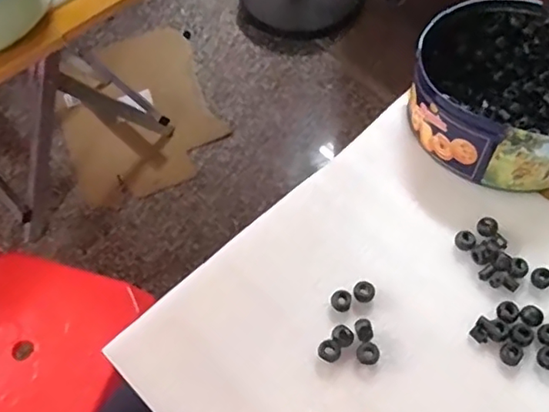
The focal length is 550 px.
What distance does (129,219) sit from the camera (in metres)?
1.133

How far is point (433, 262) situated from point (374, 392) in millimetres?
124

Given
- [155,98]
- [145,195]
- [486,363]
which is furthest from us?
[155,98]

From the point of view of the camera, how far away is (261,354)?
1.442 ft

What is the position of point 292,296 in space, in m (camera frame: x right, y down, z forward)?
(0.015, 0.075, 0.455)

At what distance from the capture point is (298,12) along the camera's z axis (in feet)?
4.712

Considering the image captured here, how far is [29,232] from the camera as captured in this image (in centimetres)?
109.8

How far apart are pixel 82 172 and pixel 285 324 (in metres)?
0.853

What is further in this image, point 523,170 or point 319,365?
point 523,170

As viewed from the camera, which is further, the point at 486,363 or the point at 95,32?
the point at 95,32

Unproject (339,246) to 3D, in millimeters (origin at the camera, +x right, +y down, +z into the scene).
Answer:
(56, 35, 475)

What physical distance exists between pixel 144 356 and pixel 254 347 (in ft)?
0.278

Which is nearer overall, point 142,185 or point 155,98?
point 142,185

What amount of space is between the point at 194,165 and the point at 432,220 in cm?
78.3

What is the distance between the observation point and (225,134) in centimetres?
125.2

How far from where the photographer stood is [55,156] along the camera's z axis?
1.214 metres

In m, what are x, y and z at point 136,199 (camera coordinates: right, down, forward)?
(-0.283, -0.012, 1.154)

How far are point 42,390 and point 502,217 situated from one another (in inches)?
22.81

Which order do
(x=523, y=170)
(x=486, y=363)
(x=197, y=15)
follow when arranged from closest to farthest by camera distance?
(x=486, y=363) < (x=523, y=170) < (x=197, y=15)

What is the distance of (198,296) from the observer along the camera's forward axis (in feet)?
1.457

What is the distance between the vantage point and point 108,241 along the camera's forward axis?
1112mm

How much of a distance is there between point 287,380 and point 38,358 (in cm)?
41.8

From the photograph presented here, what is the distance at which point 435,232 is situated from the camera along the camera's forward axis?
1.600ft
